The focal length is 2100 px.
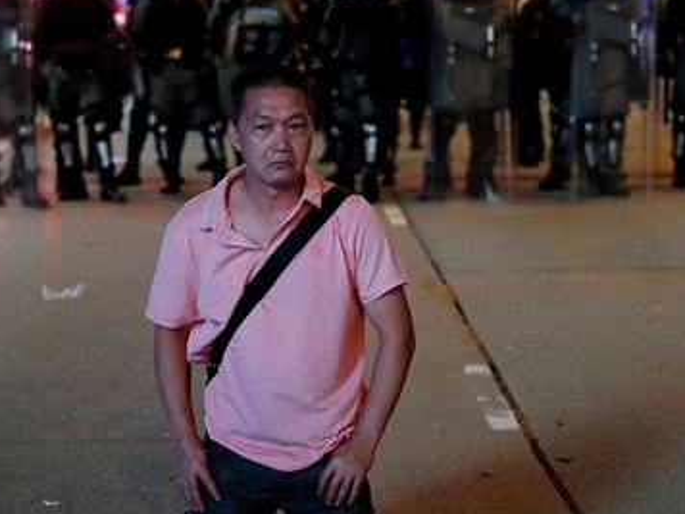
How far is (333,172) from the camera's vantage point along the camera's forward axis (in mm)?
16924

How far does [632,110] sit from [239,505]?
39.0 ft

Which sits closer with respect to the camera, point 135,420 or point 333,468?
point 333,468

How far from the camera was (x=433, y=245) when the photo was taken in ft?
41.0

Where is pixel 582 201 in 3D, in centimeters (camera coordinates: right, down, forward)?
(173, -40, 1518)

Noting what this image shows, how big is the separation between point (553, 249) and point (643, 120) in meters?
4.31

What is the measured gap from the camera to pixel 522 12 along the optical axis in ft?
54.5

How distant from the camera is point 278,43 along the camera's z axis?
14.7 meters

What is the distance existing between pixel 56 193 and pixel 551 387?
27.4 ft

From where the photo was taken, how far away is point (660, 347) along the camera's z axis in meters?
8.85

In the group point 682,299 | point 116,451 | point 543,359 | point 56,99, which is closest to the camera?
point 116,451

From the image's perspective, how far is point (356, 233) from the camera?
4.65 m

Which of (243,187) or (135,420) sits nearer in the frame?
(243,187)

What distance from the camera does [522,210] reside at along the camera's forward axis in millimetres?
14600

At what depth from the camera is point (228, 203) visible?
4.74 meters

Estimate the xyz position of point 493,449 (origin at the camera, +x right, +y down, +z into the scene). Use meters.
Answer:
(0.50, 0.64, 6.95)

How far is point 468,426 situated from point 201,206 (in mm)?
2757

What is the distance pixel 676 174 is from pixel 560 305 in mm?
6419

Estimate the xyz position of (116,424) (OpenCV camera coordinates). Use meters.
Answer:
(-0.80, 0.59, 7.36)

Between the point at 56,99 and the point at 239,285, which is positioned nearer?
the point at 239,285

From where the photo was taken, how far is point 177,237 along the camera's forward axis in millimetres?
4692

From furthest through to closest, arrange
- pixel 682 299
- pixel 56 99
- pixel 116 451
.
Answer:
1. pixel 56 99
2. pixel 682 299
3. pixel 116 451

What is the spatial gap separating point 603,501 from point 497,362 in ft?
7.59
